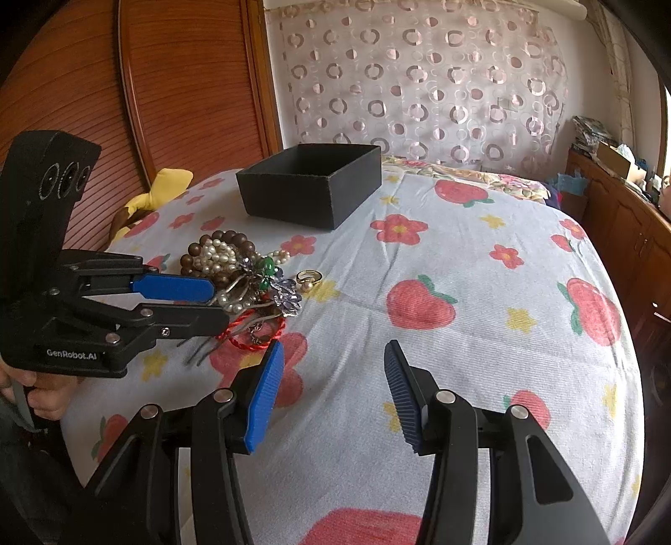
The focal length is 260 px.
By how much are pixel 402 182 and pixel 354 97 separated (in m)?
1.884

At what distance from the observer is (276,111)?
191.9cm

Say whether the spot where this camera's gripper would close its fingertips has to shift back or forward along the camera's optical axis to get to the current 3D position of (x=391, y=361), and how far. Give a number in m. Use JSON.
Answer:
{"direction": "back", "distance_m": 0.023}

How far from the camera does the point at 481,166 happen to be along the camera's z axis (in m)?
1.637

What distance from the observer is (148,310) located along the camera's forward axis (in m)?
0.103

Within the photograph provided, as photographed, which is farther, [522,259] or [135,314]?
[522,259]

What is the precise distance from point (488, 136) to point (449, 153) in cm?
36.5

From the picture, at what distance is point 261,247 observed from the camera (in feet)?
0.792

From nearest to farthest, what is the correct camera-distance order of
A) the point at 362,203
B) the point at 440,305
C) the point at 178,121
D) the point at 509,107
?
the point at 440,305 < the point at 362,203 < the point at 178,121 < the point at 509,107

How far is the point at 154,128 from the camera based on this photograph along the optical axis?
0.640 meters

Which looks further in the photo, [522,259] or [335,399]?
[522,259]

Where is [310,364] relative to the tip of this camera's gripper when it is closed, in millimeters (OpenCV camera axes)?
(-15, 11, 16)

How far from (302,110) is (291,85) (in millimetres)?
269

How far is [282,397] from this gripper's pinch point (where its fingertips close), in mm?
40

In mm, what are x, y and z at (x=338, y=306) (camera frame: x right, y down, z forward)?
(3, 16, 177)

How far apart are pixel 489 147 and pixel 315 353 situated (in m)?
2.094

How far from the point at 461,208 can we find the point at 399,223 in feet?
0.288

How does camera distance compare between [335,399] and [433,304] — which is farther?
[433,304]

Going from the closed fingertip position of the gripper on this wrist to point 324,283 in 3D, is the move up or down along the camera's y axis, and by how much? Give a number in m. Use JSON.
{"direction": "up", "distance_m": 0.036}

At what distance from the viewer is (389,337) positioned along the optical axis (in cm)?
15.3

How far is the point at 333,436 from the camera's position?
11.2cm

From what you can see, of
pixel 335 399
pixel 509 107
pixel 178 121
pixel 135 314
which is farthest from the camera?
pixel 509 107

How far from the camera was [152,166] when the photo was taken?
0.686 metres

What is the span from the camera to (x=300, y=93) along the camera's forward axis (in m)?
1.766

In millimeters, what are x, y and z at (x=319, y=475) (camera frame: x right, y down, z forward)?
(-7, 90, 97)

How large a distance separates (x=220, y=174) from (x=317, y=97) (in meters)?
1.833

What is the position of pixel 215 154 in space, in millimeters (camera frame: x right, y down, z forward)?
(-528, -572, 966)
